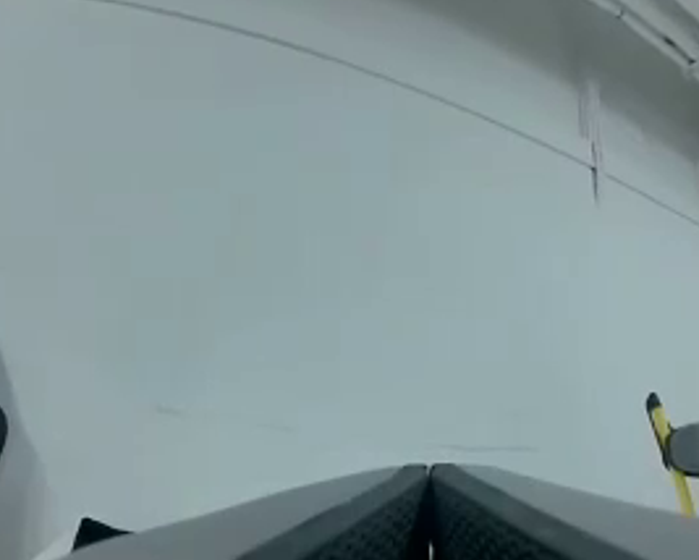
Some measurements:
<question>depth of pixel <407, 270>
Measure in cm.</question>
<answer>around 108.0 cm</answer>
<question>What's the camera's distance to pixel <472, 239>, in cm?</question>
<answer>around 115.7 cm</answer>
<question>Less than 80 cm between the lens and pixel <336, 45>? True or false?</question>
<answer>false</answer>
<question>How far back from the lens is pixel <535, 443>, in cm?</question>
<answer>around 105.5 cm</answer>
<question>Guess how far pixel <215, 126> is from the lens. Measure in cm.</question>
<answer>around 103.5 cm</answer>
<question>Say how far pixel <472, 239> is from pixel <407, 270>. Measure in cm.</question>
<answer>around 25.0 cm</answer>
